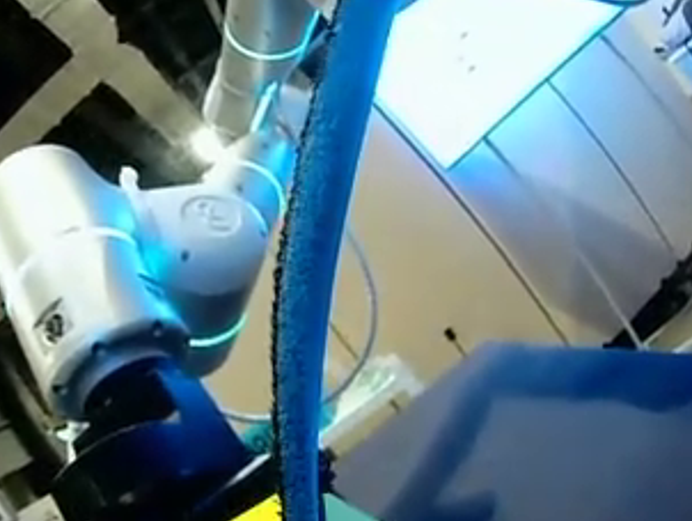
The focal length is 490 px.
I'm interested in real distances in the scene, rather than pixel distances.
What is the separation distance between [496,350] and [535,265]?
4.432ft

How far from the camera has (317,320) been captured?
0.230 feet

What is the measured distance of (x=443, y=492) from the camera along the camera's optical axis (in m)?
0.477

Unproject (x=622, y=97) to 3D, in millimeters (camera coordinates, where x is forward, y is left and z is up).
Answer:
(2100, -1418, 861)

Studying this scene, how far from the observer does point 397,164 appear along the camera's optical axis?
2.127 meters

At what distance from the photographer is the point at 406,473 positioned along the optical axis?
60.6cm

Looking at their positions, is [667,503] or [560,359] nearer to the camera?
[667,503]

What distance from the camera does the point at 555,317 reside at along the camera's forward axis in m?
2.048

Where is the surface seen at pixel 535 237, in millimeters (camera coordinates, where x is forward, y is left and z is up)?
(2061, -848, 116)

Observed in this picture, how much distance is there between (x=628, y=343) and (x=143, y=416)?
2.271 metres

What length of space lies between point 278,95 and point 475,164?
1.632 metres

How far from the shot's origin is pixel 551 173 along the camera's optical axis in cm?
210.8

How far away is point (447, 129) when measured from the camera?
187.1 cm

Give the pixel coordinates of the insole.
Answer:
[310, 324]

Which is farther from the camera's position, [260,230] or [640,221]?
[640,221]

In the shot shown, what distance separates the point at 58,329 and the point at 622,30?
2.927 meters

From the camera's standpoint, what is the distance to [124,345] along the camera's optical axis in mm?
231

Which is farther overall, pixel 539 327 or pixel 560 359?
pixel 539 327
